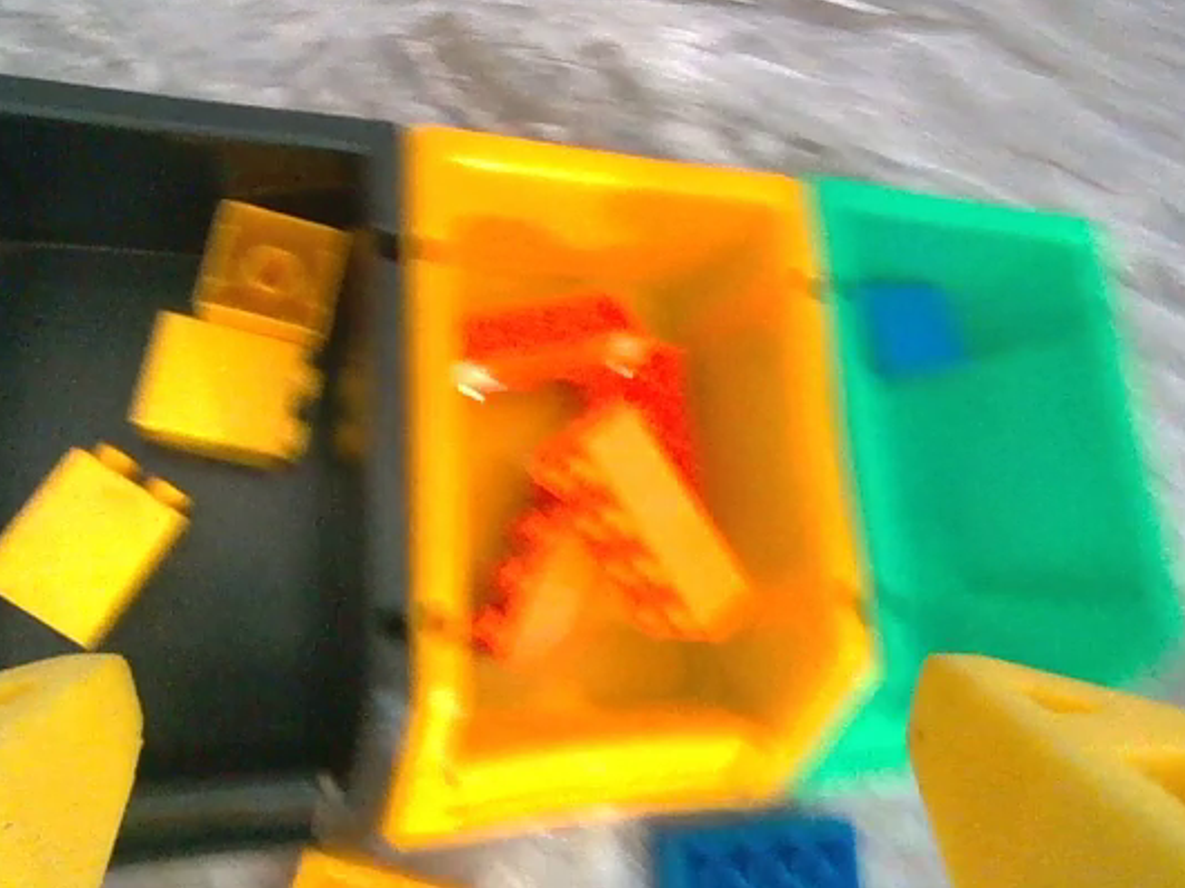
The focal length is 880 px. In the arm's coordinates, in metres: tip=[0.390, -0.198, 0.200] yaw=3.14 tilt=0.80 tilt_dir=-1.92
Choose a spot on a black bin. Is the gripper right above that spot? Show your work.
Black bin: pixel (7, 128)
Where the gripper would land: (353, 670)
Error right in the image ≈ -0.086 m
Error up in the image ≈ 0.118 m
Image right, in the arm's axes = (cos(yaw), sin(yaw)) = (cos(3.14), sin(3.14)) = (-1.000, 0.002)
Image up, in the arm's axes = (-sin(yaw), cos(yaw)) = (-0.002, -1.000)
Move = error right * image right + error up * image up = -0.086 * (-1.000, 0.002) + 0.118 * (-0.002, -1.000) = (0.086, -0.118) m
Target = tip + move = (0.390, -0.198) + (0.086, -0.118) = (0.476, -0.316) m
Distance to move = sqrt(0.086^2 + (-0.118)^2) = 0.146 m
Lined up (within 0.02 m)? 0.146 >= 0.02, so no
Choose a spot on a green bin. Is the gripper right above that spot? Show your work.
Green bin: pixel (991, 511)
Where the gripper would land: (353, 670)
Error right in the image ≈ 0.242 m
Error up in the image ≈ 0.051 m
Image right, in the arm's axes = (cos(yaw), sin(yaw)) = (cos(3.14), sin(3.14)) = (-1.000, 0.002)
Image up, in the arm's axes = (-sin(yaw), cos(yaw)) = (-0.002, -1.000)
Move = error right * image right + error up * image up = 0.242 * (-1.000, 0.002) + 0.051 * (-0.002, -1.000) = (-0.242, -0.051) m
Target = tip + move = (0.390, -0.198) + (-0.242, -0.051) = (0.148, -0.249) m
Distance to move = sqrt((-0.242)^2 + (-0.051)^2) = 0.247 m
Lined up (within 0.02 m)? 0.247 >= 0.02, so no
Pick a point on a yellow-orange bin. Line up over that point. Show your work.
Yellow-orange bin: pixel (591, 173)
Where the gripper would land: (353, 670)
Error right in the image ≈ 0.056 m
Error up in the image ≈ 0.128 m
Image right, in the arm's axes = (cos(yaw), sin(yaw)) = (cos(3.14), sin(3.14)) = (-1.000, 0.002)
Image up, in the arm's axes = (-sin(yaw), cos(yaw)) = (-0.002, -1.000)
Move = error right * image right + error up * image up = 0.056 * (-1.000, 0.002) + 0.128 * (-0.002, -1.000) = (-0.056, -0.128) m
Target = tip + move = (0.390, -0.198) + (-0.056, -0.128) = (0.334, -0.326) m
Distance to move = sqrt((-0.056)^2 + (-0.128)^2) = 0.140 m
Lined up already (within 0.02 m)? 0.140 >= 0.02, so no
